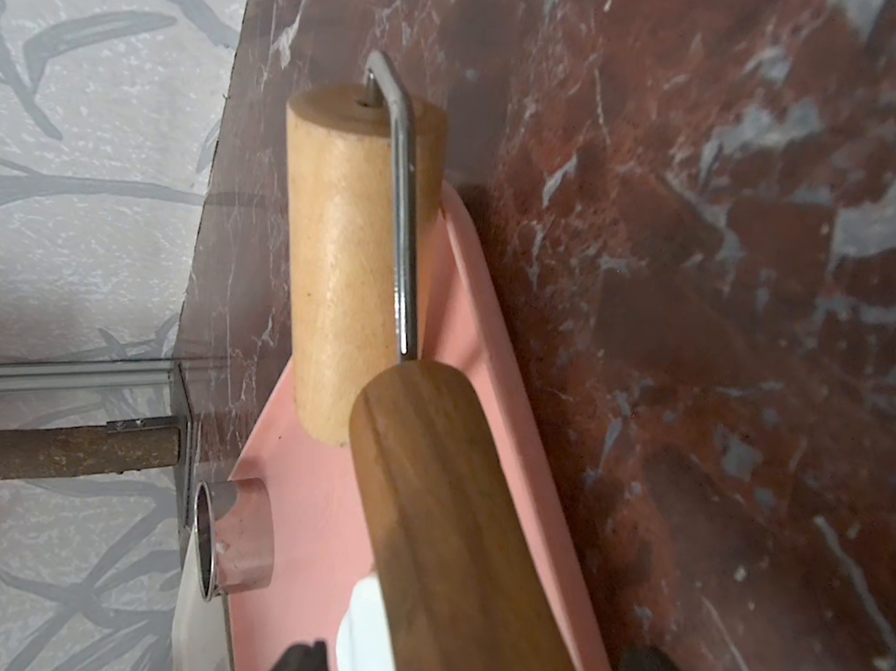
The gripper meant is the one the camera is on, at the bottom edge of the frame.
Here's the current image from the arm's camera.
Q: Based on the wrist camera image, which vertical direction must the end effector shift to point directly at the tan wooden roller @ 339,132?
Up

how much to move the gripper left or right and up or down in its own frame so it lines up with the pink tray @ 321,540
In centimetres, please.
7.5 centimeters left, 13.0 centimeters down

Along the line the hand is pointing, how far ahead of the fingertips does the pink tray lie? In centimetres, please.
~15.6 centimeters

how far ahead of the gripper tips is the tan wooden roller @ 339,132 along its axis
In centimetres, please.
~7.4 centimeters

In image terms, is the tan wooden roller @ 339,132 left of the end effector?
Yes

